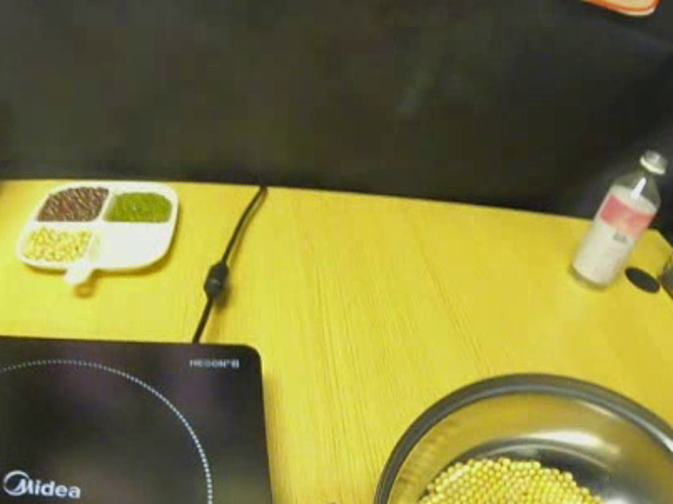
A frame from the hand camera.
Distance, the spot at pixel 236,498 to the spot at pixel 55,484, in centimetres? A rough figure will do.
10
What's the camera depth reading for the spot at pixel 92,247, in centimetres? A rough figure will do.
47
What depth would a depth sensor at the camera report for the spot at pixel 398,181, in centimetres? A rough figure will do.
63
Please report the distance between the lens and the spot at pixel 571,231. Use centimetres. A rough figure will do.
68
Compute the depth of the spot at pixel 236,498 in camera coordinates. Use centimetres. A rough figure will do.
25
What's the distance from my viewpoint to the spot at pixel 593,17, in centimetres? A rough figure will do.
49
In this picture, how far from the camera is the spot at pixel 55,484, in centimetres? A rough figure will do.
24
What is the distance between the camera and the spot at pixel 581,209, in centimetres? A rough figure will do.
69
